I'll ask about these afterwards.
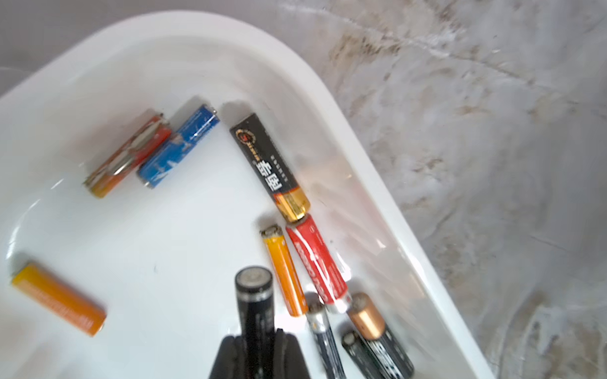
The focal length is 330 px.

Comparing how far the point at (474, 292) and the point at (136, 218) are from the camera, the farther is the point at (474, 292).
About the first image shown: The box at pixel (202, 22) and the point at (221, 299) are 12.4 centimeters apart.
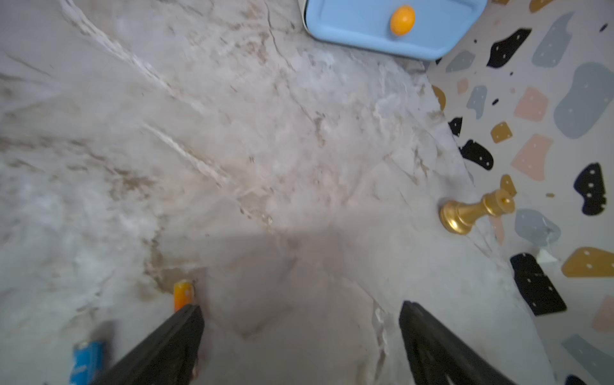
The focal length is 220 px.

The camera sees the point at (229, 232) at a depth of 13.8 centimeters.
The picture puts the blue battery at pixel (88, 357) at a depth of 9.4 centimeters.
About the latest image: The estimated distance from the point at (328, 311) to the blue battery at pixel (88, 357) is 11.8 centimeters.
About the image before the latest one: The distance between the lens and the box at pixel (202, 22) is 8.3 centimeters.
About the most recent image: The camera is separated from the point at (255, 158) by 16.3 centimeters.
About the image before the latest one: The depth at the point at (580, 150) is 20.3 centimeters.
